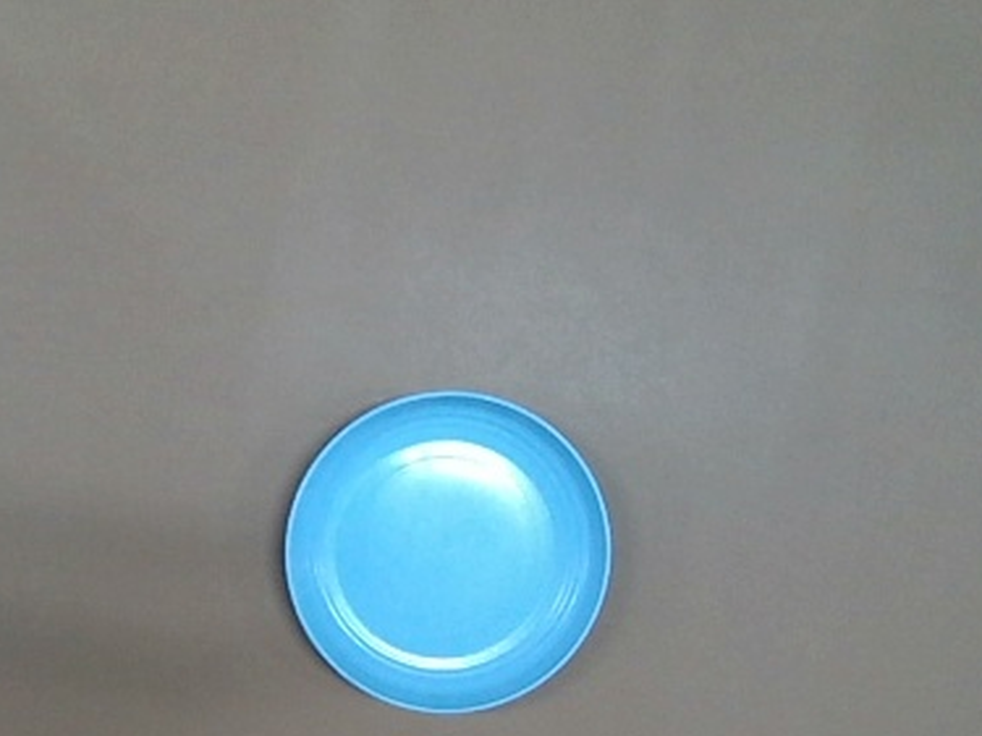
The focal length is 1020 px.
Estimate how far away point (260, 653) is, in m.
0.642
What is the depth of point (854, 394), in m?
0.626
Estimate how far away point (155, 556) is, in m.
0.636
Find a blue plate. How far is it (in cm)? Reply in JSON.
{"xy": [449, 553], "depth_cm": 63.1}
